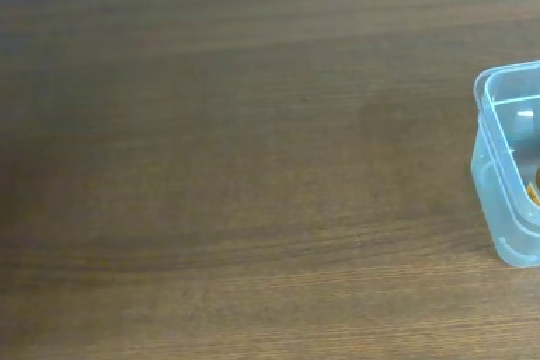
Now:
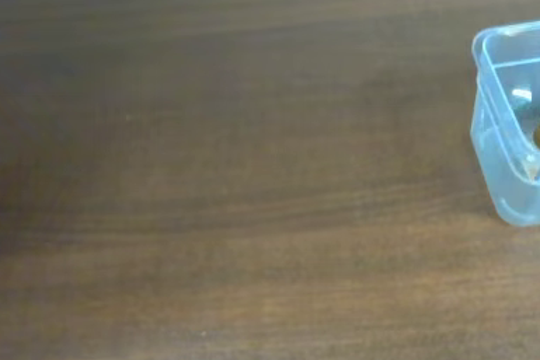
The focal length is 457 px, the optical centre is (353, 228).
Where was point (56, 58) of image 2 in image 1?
[45, 77]
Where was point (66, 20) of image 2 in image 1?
[54, 35]
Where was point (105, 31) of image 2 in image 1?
[95, 48]
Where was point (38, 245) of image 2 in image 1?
[31, 284]
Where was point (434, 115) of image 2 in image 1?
[434, 145]
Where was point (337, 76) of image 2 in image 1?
[334, 100]
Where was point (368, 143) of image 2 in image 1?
[366, 175]
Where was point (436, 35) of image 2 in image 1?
[437, 56]
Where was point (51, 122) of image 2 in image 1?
[41, 149]
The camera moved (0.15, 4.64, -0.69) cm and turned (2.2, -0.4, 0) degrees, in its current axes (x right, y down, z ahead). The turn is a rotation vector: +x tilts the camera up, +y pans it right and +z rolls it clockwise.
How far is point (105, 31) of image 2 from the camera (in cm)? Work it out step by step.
Match in image 1: (95, 48)
Lens distortion: small
Corrected for the turn = (95, 48) rotated by (-2.2, 0.4, 0) degrees = (103, 69)
Disparity in y = 69 - 31 = 38 px
Pixels from centre = 69 - 228 = -159 px
Depth = (focal length * move down - pixels from centre * move ahead) / disparity = (457 * 4.64 - (-159) * (-0.69)) / 38 = (2120.48 - 109.71) / 38 = 2010.77 / 38 = 52.9 cm
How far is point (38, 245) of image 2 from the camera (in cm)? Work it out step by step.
Match in image 1: (31, 284)
Lens distortion: small
Corrected for the turn = (31, 284) rotated by (-2.2, 0.4, 0) degrees = (34, 302)
Disparity in y = 302 - 245 = 57 px
Pixels from centre = 302 - 228 = 74 px
Depth = (focal length * move down - pixels from centre * move ahead) / disparity = (457 * 4.64 - 74 * (-0.69)) / 57 = (2120.48 - (-51.06)) / 57 = 2171.54 / 57 = 38.1 cm
